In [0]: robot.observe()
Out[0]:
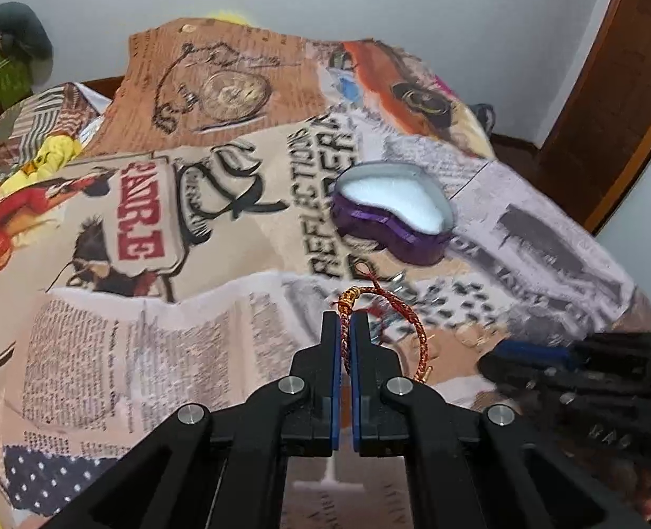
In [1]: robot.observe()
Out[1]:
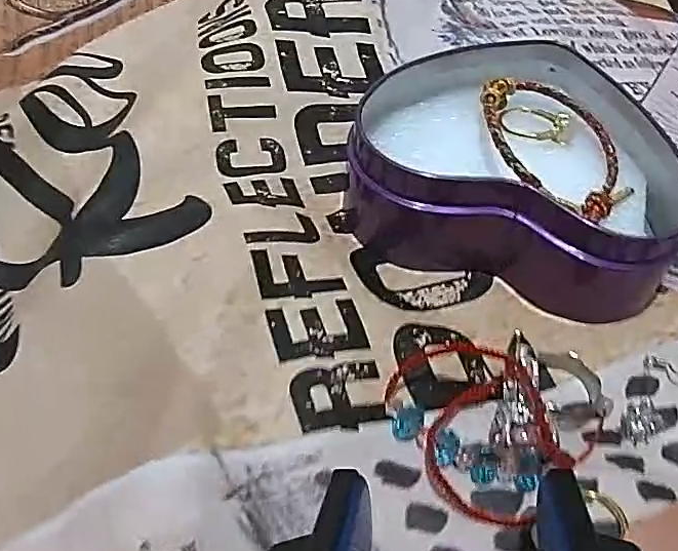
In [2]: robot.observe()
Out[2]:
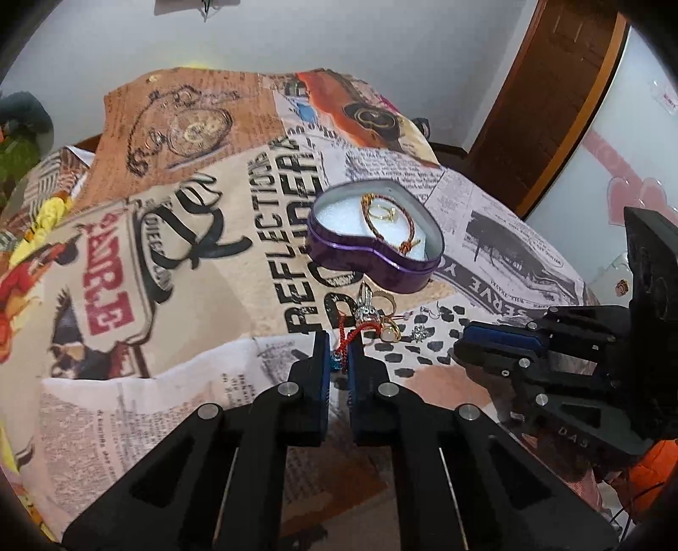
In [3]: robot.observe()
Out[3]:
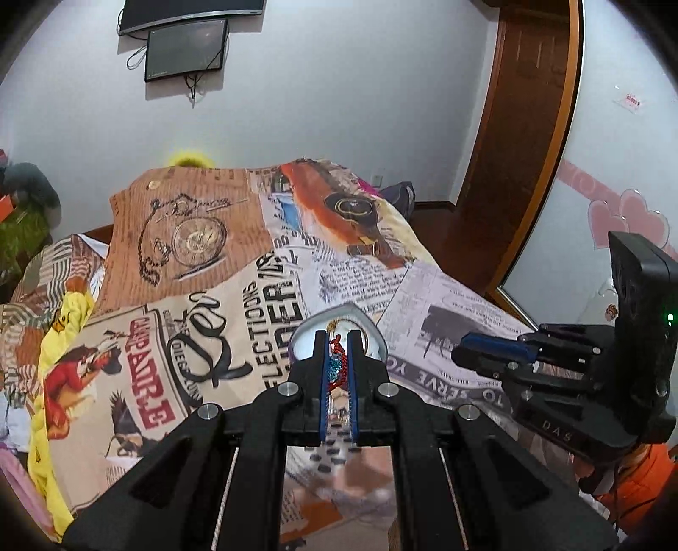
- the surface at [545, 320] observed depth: 984 mm
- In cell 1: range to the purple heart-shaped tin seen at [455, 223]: 163 mm
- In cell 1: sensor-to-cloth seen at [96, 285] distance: 158 mm
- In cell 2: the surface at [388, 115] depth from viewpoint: 584 mm
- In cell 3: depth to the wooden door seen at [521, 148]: 1363 mm
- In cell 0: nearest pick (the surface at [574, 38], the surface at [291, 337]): The surface at [291, 337]
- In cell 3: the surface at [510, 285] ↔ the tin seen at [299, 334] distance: 1304 mm
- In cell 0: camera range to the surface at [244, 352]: 159 mm
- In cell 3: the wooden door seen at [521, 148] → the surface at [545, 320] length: 1217 mm
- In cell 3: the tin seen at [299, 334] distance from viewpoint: 263 mm
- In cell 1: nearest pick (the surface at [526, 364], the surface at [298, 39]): The surface at [526, 364]
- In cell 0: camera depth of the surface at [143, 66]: 468 mm
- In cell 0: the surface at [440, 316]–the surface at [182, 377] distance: 167 mm
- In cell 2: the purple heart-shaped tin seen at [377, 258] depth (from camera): 171 mm
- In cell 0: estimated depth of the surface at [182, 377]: 159 mm
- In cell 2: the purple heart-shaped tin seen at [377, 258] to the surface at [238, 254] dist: 93 mm
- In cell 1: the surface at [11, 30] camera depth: 382 mm
